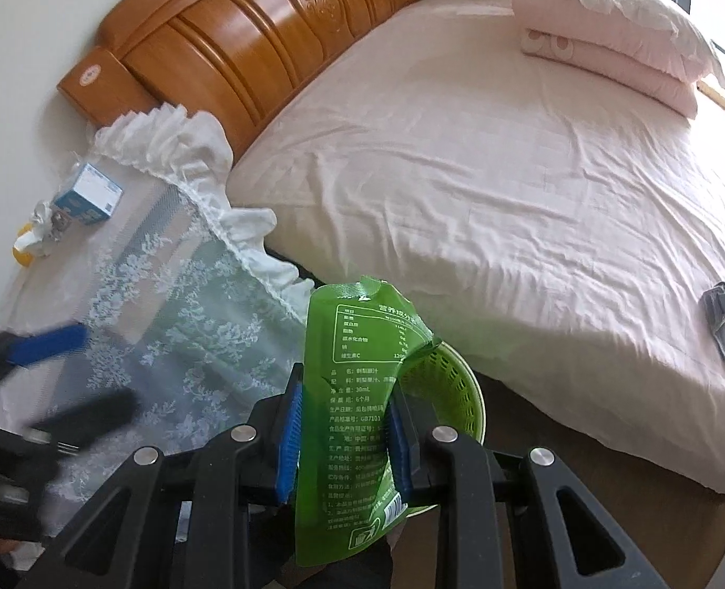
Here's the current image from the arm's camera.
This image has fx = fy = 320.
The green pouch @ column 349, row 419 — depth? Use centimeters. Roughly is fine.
10 cm.
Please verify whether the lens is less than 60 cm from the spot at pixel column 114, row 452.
Yes.
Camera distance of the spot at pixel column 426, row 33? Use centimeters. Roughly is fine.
86 cm.
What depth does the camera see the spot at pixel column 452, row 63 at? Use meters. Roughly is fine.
0.74 m.
